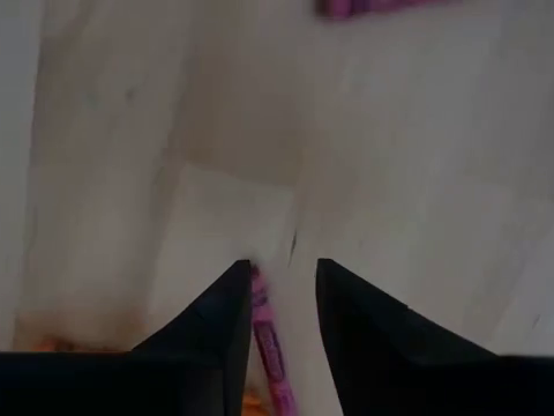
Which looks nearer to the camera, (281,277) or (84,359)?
(84,359)

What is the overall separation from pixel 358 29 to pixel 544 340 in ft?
0.458

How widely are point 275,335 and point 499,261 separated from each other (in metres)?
0.089

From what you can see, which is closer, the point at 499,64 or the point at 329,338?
the point at 329,338

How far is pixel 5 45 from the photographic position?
11.4 centimetres

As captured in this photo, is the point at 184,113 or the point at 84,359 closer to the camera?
the point at 84,359

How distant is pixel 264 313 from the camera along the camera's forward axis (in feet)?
0.481

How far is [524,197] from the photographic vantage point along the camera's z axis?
0.139 m

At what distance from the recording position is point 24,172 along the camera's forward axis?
126 mm

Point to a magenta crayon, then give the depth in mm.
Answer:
[264, 335], 148 mm

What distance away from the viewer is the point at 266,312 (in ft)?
0.481

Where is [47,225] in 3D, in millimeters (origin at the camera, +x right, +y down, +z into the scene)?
(-85, 7, 132)

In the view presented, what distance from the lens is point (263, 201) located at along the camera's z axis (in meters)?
0.134

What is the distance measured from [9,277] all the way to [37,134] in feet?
0.192

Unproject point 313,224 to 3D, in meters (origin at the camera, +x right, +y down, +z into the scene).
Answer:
(0.013, 0.006, 0.138)

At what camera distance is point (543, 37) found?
4.90 inches

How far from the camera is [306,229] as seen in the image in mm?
138
